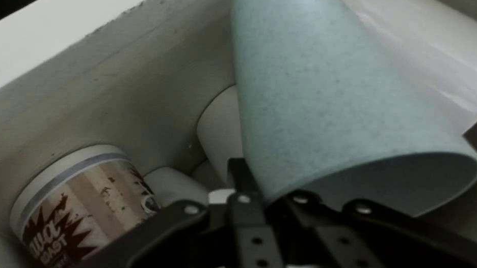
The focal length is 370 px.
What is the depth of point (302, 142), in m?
0.13
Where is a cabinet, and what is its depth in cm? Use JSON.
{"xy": [100, 75], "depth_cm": 20.9}
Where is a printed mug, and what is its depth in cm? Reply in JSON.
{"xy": [85, 208], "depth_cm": 22.3}
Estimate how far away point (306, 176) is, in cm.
12.0
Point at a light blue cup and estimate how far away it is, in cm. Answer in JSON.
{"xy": [329, 86], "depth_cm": 13.2}
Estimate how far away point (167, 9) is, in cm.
21.0
